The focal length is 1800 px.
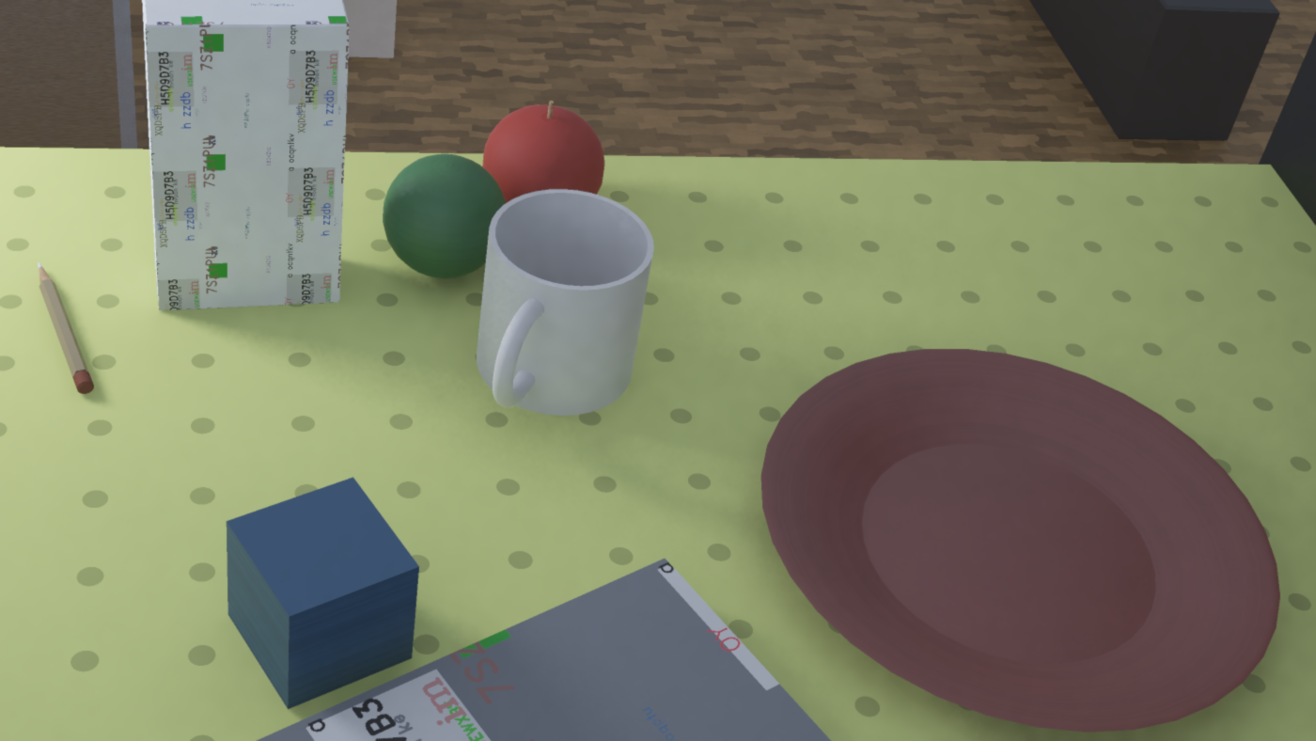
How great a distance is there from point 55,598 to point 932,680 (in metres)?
0.382

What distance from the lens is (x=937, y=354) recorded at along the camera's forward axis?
3.143ft

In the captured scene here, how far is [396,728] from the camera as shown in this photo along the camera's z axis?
73.2cm

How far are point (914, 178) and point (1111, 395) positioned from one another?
23.2 cm

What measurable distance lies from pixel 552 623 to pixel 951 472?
0.797 ft

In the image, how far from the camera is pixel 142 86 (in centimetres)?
260.9

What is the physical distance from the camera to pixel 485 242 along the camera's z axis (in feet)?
3.126

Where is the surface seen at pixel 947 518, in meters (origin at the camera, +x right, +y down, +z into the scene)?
(0.143, 0.073, 0.892)

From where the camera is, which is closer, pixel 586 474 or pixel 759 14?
pixel 586 474

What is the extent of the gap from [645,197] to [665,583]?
0.324 m

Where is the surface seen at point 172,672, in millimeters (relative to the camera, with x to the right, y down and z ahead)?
(-204, 127, 759)

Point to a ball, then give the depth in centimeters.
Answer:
(442, 214), 93.8 centimeters

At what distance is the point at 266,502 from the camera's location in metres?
0.840

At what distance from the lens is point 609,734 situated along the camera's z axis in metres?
0.745

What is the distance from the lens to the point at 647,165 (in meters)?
1.095

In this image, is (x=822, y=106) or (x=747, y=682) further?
(x=822, y=106)

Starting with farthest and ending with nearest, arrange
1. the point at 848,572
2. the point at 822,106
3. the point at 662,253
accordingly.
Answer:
the point at 822,106 > the point at 662,253 > the point at 848,572

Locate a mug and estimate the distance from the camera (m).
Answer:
(560, 322), 0.874 m

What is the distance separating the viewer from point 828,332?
3.269 ft
